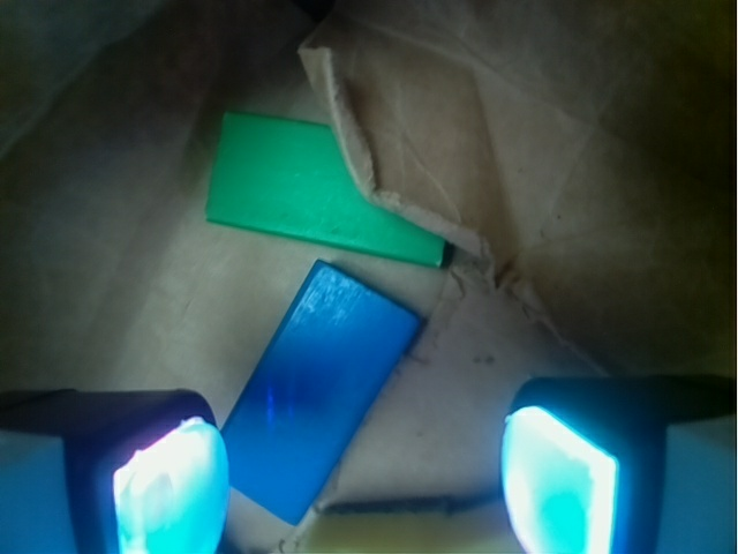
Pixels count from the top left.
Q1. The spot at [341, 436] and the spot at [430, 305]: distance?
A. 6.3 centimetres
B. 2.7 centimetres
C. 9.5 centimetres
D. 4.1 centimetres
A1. D

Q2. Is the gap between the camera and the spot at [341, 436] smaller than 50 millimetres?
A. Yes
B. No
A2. B

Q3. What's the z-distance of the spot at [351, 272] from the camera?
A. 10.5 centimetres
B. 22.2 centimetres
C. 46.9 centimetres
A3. A

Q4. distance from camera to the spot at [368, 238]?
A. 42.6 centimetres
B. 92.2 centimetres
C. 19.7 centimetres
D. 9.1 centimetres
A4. D

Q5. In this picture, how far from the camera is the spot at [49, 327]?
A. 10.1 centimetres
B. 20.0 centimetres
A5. A

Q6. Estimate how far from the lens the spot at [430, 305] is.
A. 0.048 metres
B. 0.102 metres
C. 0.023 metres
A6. B

